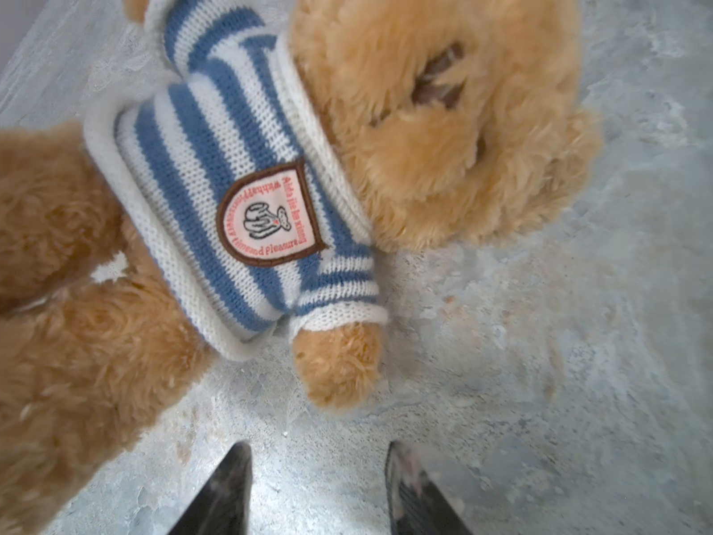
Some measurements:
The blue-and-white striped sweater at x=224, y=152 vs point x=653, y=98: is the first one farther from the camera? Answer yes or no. no
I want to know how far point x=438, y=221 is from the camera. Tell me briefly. Maybe 117 mm.
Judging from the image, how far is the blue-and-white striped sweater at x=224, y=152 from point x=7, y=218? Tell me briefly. Around 72 mm, point to point.
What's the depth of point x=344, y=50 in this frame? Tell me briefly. About 93 mm from the camera.
